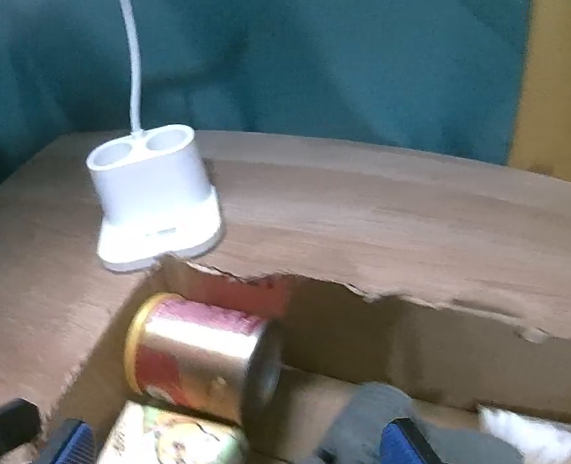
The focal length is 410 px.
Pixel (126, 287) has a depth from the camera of 29.3 cm.
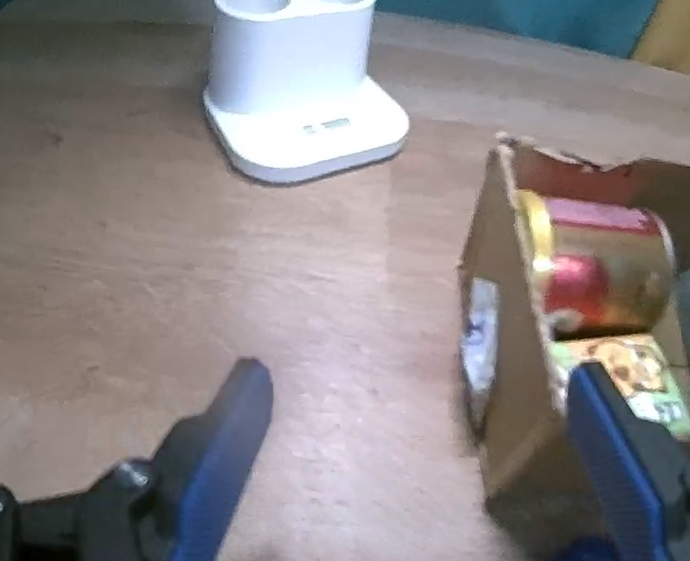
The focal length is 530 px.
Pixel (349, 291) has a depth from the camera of 22.3 cm.
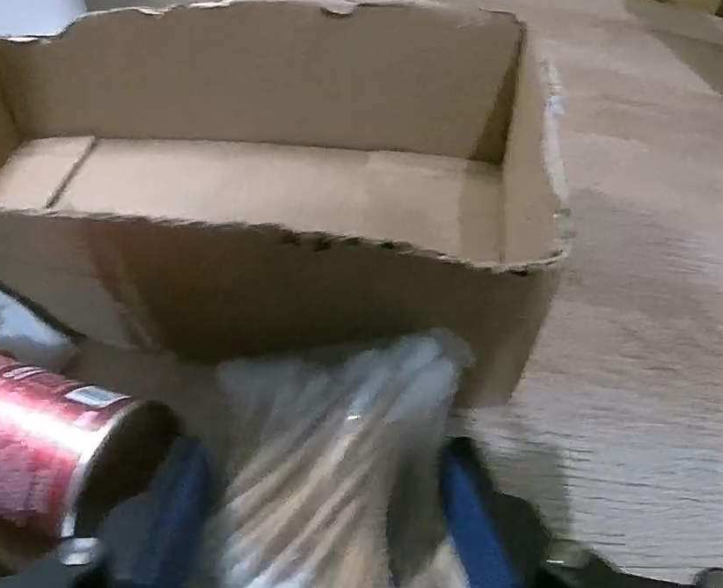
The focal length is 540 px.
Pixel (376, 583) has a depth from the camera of 9.0 cm.
